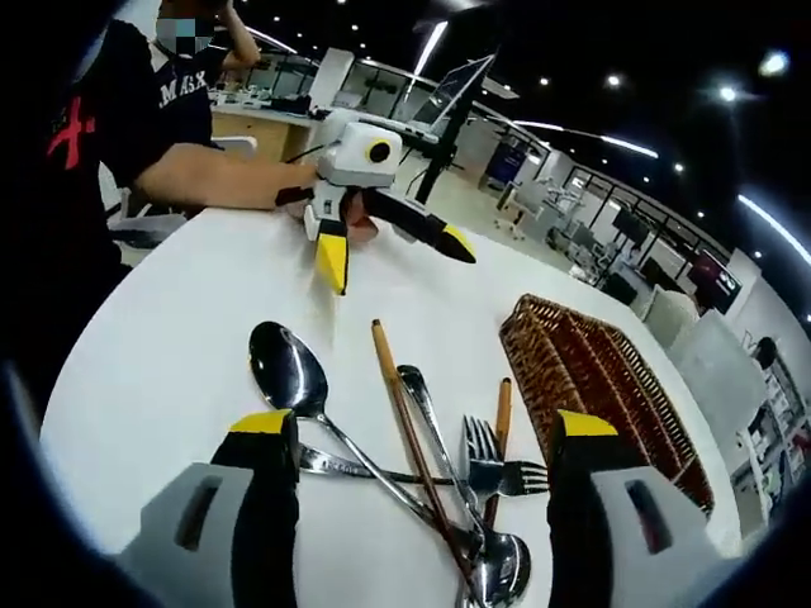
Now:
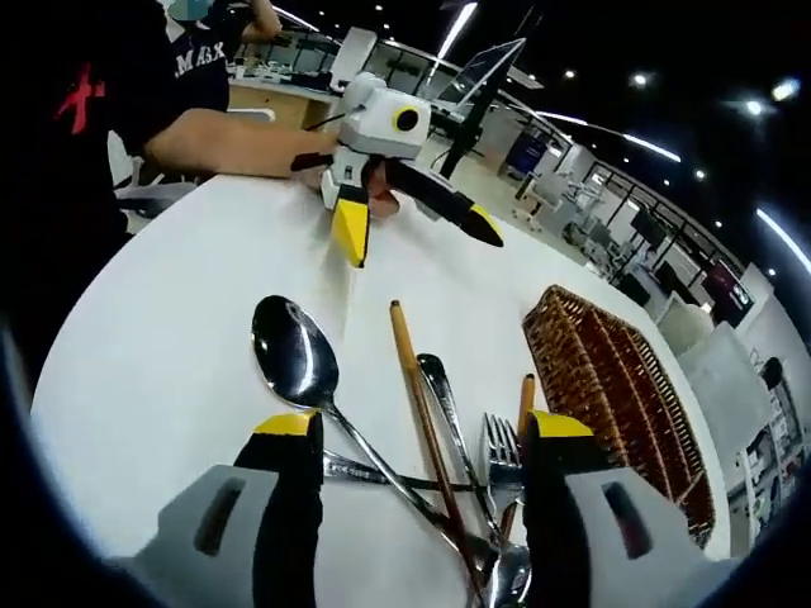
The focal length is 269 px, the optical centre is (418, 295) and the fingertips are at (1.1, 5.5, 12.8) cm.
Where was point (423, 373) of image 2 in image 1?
[404, 382]
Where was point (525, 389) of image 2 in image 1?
[502, 392]
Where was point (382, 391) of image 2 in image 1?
[367, 400]
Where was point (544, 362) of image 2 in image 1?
[520, 366]
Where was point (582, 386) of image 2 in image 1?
[555, 386]
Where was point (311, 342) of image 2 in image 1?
[301, 361]
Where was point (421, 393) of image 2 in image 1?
[402, 400]
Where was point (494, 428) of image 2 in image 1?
[473, 428]
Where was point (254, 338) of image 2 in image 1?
[251, 359]
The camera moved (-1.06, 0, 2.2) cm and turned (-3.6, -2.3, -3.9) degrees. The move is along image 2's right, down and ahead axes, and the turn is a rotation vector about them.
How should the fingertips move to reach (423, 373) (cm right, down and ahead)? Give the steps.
In image 1: (404, 382)
Lens distortion: too large to triangulate
Estimated depth ≈ 16.8 cm
Right of the camera = (x − centre x) × depth / focal length = (423 − 418) × 16.8 / 269 = 0.3 cm
Down from the camera = (y − centre y) × depth / focal length = (373 − 295) × 16.8 / 269 = 4.9 cm
Offset = (right, down, depth) − fingertips = (0.3, 4.9, 16.8) − (1.1, 5.5, 12.8) = (-0.8, -0.6, 4.0) cm
Between the fingers? no
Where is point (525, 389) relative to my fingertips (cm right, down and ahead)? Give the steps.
In image 1: (502, 392)
Lens distortion: too large to triangulate
Estimated depth ≈ 20.0 cm
Right of the camera ≈ 8.8 cm
Down from the camera ≈ 7.8 cm
Offset = (right, down, depth) − fingertips = (8.8, 7.8, 20.0) − (1.1, 5.5, 12.8) = (7.7, 2.3, 7.2) cm
Between the fingers? no
